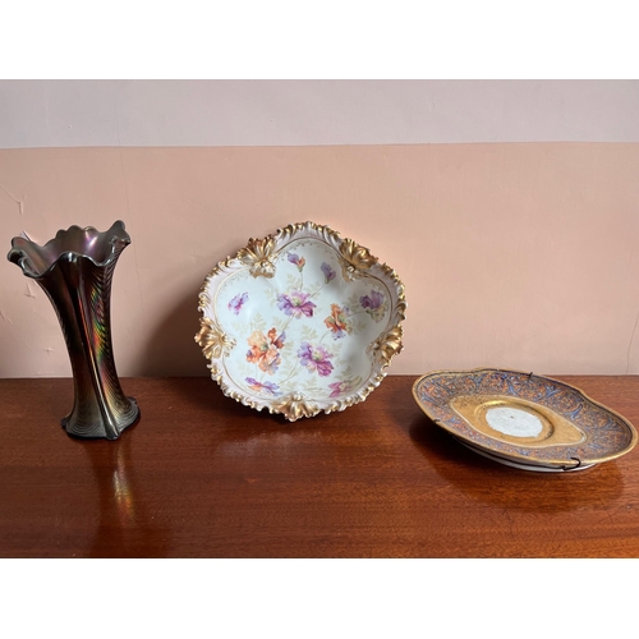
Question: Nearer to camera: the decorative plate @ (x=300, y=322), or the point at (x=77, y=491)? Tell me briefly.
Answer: Looks like the point at (x=77, y=491).

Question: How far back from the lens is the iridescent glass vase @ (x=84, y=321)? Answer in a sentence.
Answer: I'd say 847 mm.

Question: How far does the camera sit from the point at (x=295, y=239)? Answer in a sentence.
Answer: I'd say 962 mm.

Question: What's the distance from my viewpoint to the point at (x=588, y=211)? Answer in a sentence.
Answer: It's 967 mm away.

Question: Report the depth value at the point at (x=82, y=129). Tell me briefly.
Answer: Approximately 930 mm.

